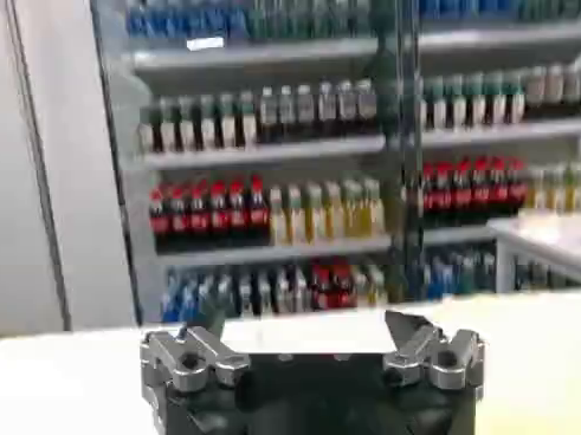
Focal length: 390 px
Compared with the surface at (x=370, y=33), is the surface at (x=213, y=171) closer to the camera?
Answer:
No.
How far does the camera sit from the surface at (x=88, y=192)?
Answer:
1.94 m.
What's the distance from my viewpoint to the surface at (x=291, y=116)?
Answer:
1.40 m.
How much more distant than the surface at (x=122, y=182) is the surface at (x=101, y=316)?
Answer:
0.77 m.
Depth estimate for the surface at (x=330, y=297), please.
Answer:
1.44 m.
